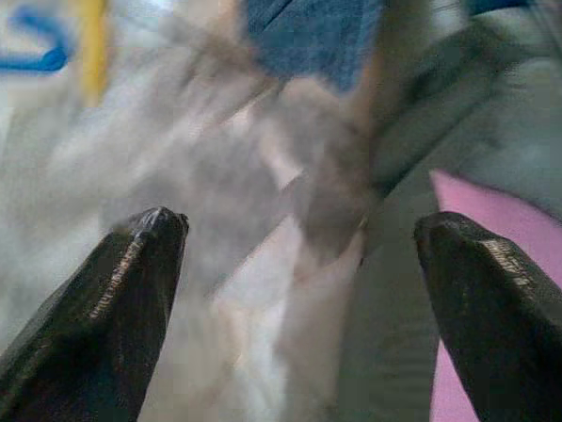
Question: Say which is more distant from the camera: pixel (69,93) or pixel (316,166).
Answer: Pixel (316,166).

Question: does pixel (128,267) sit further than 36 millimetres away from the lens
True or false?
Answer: True.

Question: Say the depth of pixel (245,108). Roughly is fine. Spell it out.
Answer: One thousand eighty-two millimetres.

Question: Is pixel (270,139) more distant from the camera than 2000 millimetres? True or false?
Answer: False.

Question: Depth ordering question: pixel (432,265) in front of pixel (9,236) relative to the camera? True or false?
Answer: True.

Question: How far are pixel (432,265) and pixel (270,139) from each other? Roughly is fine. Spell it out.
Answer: Nine hundred ninety-five millimetres.

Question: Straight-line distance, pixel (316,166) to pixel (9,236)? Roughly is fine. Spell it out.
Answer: Seven hundred forty-one millimetres.

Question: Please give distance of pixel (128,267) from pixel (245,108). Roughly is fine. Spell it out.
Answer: One thousand fifty-eight millimetres.

